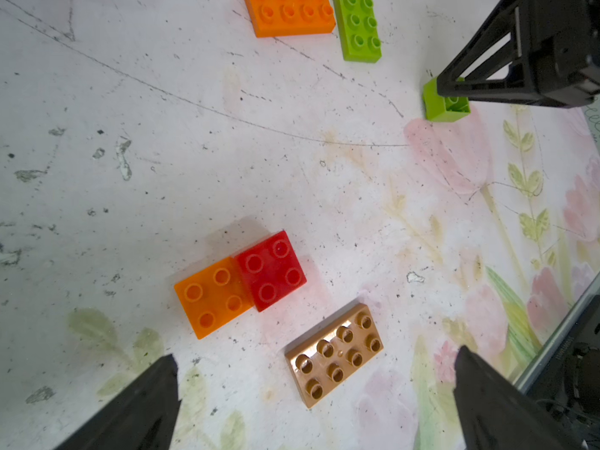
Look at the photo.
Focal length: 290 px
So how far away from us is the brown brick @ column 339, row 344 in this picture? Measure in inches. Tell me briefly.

Roughly 7.6 in from the viewpoint.

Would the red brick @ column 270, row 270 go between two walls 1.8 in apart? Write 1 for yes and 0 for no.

1

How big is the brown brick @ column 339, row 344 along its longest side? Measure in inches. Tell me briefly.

Best guess, 2.5 in.

